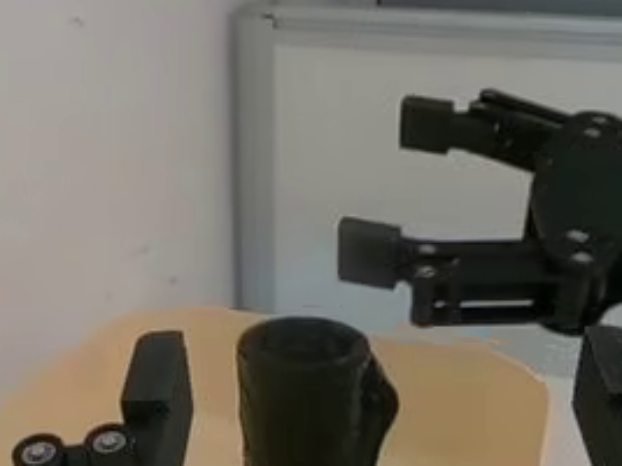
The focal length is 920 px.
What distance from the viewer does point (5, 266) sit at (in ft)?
1.83

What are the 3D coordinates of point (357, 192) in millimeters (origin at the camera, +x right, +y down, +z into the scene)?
(43, -36, 818)

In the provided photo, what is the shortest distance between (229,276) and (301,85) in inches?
7.38

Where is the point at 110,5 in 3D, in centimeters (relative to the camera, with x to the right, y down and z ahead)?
(-13.5, -15.3, 63.9)

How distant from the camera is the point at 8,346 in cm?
56.5

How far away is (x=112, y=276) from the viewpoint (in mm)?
675

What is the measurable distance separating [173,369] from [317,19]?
0.65 meters

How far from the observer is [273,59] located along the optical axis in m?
0.81

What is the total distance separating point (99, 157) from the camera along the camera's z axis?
648 mm

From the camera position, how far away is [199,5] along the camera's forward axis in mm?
770

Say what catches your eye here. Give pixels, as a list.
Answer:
- bag (311,436)

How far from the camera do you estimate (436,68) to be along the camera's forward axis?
2.553ft

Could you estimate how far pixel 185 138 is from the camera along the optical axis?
0.77m
